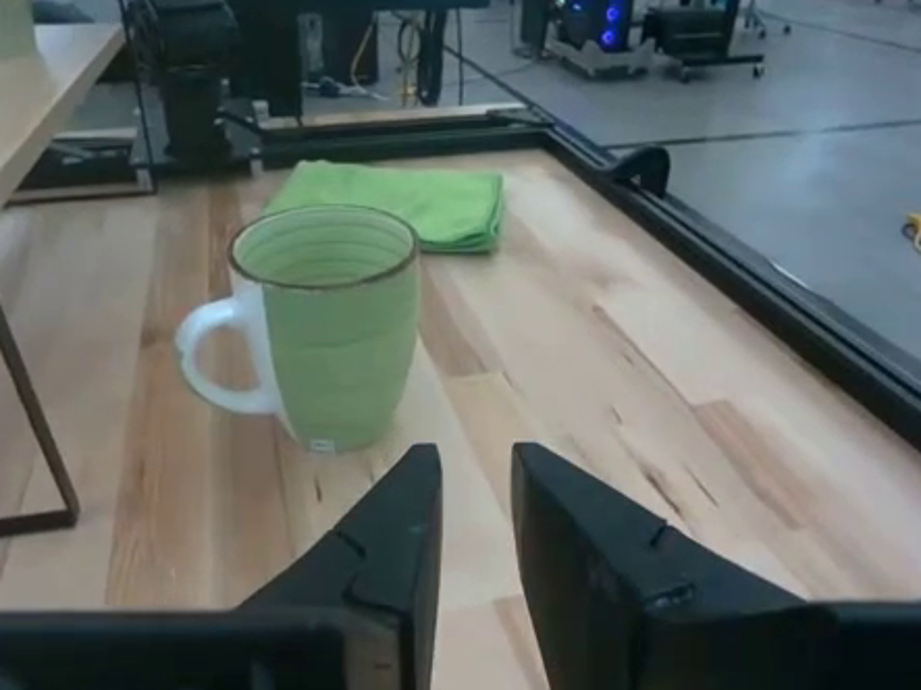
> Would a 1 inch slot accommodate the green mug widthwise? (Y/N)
N.
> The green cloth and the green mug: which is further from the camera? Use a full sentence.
As for the green cloth and the green mug, the farther away is the green cloth.
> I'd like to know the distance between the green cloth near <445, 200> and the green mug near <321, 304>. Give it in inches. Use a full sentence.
From the green cloth near <445, 200> to the green mug near <321, 304> it is 13.0 inches.
